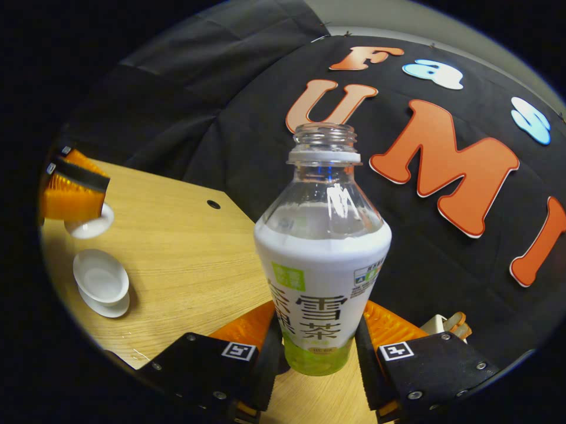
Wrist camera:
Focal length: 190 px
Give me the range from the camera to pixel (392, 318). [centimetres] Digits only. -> 8.5
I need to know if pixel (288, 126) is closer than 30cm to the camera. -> No.
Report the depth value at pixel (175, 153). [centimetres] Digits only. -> 75.7
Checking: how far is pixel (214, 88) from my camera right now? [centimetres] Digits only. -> 62.1
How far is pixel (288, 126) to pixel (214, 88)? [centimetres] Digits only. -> 45.3
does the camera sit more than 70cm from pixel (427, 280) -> No.
